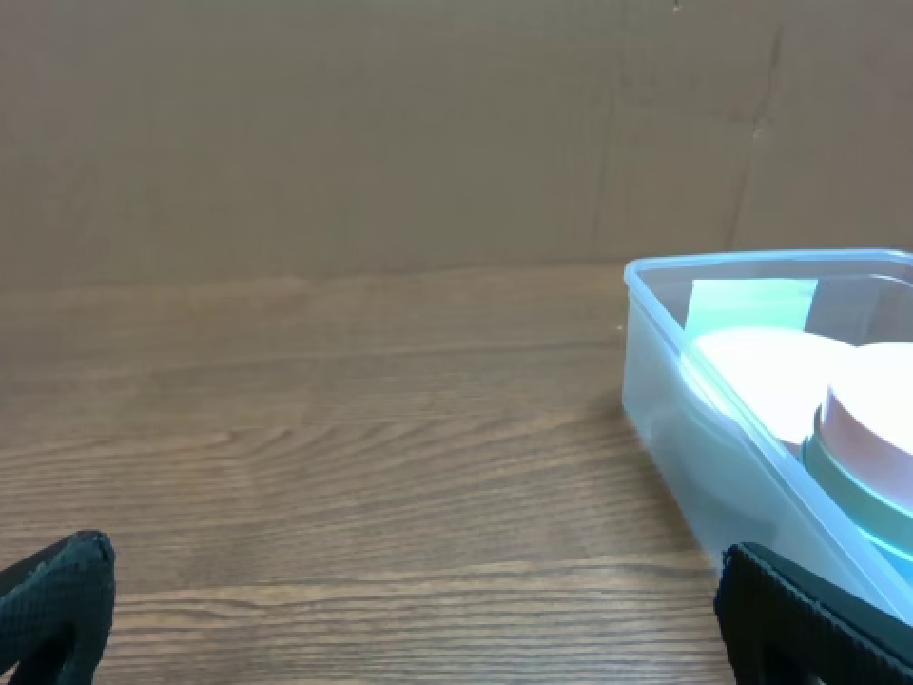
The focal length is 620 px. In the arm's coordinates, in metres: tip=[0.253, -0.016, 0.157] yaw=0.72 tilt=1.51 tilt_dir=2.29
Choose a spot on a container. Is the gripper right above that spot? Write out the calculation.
Container: at (856, 295)
Where the gripper would land: below the image
Gap right in the image: about 0.275 m
Gap up in the image: about 0.284 m
Image right, in the arm's axes = (cos(yaw), sin(yaw)) = (cos(0.72), sin(0.72)) = (0.752, 0.659)
Image up, in the arm's axes = (-sin(yaw), cos(yaw)) = (-0.659, 0.752)
Move = gap right * image right + gap up * image up = 0.275 * (0.752, 0.659) + 0.284 * (-0.659, 0.752) = (0.020, 0.395) m
Goal = tip + move = (0.253, -0.016) + (0.020, 0.395) = (0.273, 0.379) m
Length of the move = sqrt(0.020^2 + 0.395^2) = 0.396 m
Lined up (within 0.02 m)? 0.396 >= 0.02, so no
